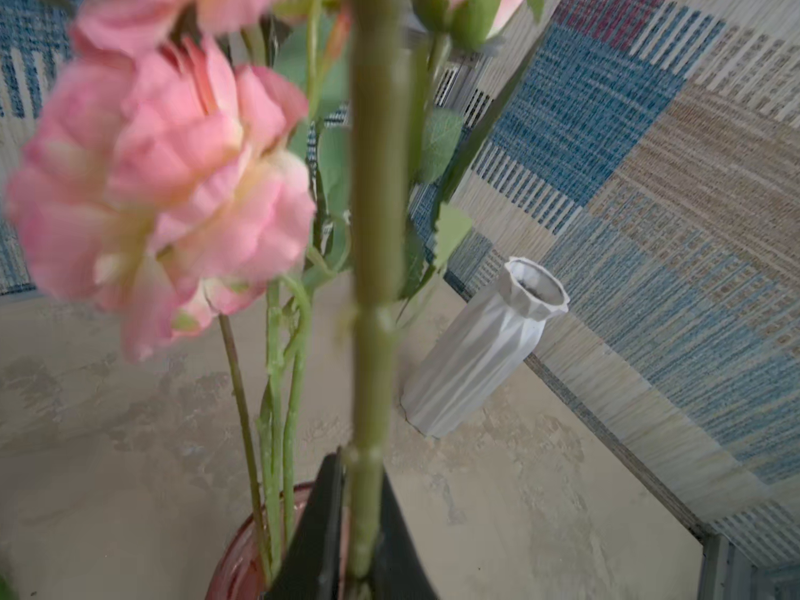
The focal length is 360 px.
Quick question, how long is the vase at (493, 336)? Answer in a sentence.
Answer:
I'd guess 9.7 in.
